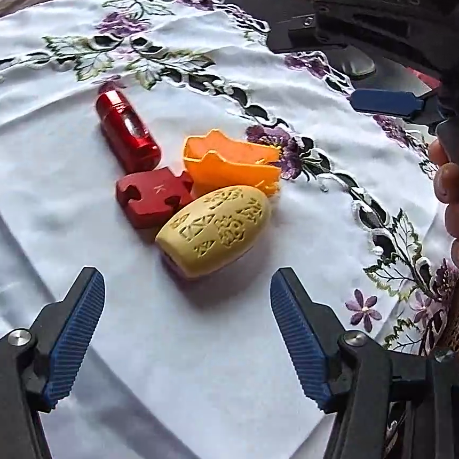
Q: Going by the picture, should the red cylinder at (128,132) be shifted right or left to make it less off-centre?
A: right
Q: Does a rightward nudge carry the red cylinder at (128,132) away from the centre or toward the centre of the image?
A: toward the centre
